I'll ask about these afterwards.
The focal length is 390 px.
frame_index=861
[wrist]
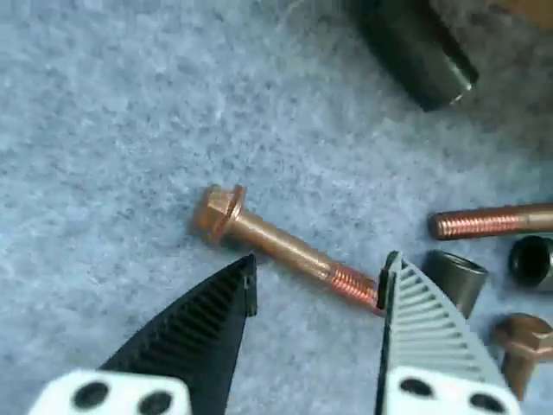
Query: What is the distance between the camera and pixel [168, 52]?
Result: 11.1 centimetres
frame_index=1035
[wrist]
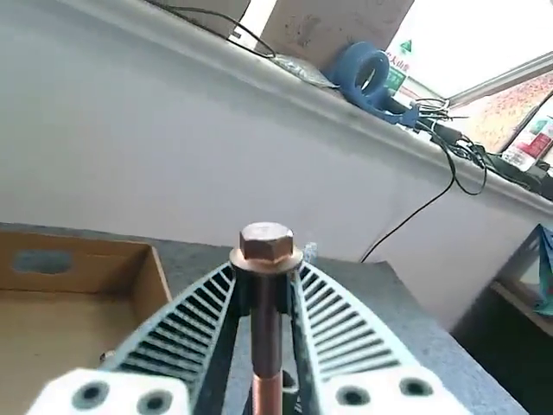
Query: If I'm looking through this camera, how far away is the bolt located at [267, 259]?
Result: 11.2 centimetres
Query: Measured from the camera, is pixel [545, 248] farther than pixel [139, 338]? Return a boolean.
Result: true
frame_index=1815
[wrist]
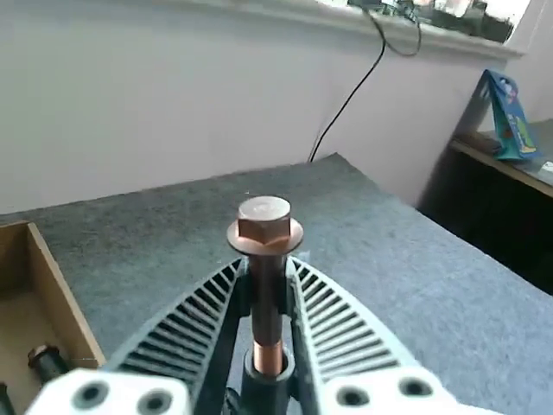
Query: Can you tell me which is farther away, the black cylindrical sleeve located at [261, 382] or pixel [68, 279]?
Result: pixel [68, 279]
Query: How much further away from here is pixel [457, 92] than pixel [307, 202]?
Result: 32.7 centimetres
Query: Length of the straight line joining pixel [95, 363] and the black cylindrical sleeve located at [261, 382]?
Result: 14.6 centimetres
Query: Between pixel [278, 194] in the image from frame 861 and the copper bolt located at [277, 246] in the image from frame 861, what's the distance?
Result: 1.7 centimetres
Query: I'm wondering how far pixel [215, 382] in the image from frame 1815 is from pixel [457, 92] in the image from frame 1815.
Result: 96.7 centimetres
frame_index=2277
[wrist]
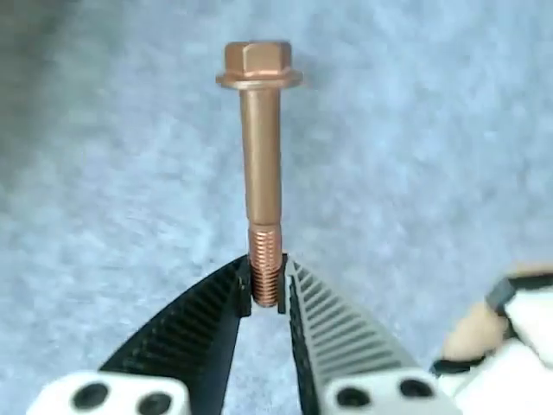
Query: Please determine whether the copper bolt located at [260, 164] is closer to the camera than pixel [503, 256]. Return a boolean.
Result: true
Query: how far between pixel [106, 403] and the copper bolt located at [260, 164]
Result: 6.2 centimetres
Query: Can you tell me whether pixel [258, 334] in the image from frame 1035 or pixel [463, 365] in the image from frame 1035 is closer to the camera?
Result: pixel [258, 334] in the image from frame 1035
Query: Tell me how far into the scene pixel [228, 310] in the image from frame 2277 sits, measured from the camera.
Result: 10.3 centimetres
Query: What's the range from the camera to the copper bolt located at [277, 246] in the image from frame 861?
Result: 12.1 centimetres
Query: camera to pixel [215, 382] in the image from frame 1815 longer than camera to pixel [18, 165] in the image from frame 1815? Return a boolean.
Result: false
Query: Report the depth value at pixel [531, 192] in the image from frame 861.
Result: 13.4 centimetres
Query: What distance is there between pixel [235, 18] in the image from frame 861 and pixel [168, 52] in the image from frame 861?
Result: 2.2 centimetres
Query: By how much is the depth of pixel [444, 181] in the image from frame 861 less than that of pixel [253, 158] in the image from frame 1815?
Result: 45.4 centimetres
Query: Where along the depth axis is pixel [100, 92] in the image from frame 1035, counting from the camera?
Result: 38.3 centimetres
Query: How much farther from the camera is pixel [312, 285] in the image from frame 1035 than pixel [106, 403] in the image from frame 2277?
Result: 3.6 centimetres
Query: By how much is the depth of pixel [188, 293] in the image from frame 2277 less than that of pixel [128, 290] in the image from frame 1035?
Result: 28.5 centimetres
